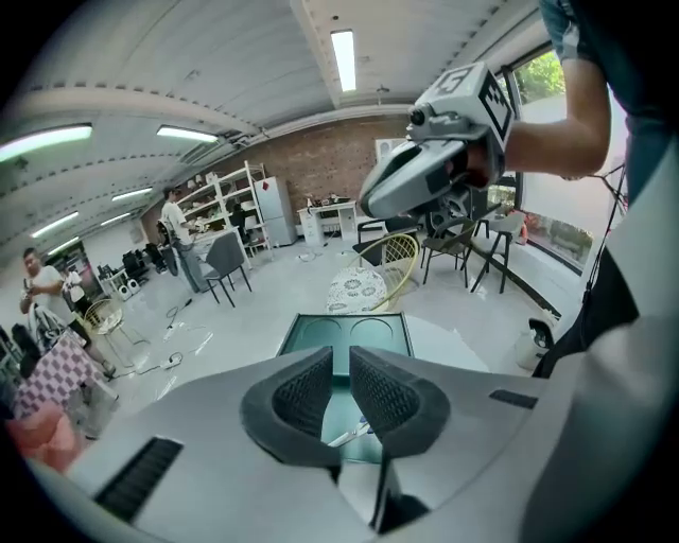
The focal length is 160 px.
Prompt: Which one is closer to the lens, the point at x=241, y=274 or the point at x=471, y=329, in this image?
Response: the point at x=471, y=329

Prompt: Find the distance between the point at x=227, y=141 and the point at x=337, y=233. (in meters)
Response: 5.70m

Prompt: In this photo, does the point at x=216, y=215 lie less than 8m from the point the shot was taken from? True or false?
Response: true

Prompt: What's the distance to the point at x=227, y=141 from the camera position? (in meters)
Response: 4.27m

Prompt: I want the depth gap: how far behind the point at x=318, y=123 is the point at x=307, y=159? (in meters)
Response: 0.85m

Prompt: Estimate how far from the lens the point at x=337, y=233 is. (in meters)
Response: 6.52m

